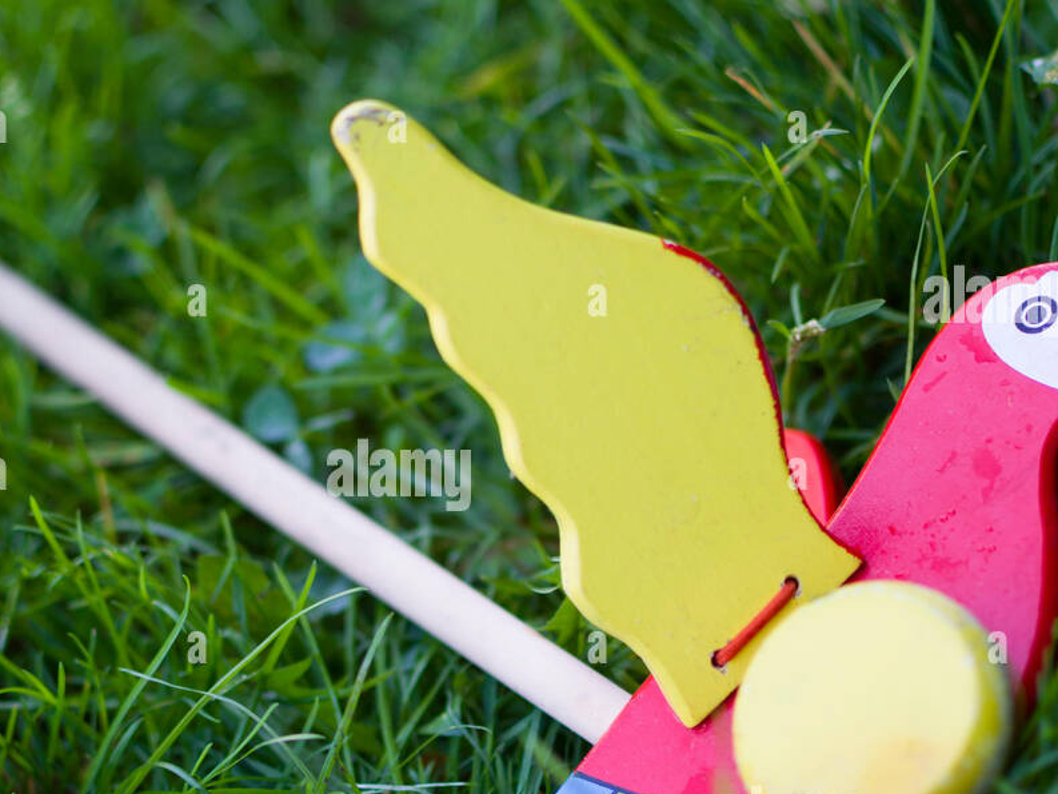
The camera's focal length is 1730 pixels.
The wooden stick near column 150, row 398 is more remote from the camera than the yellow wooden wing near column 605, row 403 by 5 inches.
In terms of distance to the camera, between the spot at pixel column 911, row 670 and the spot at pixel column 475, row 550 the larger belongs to the spot at pixel column 475, row 550.
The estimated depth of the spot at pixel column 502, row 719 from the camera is 17 inches.
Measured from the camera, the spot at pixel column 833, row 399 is 18 inches away.
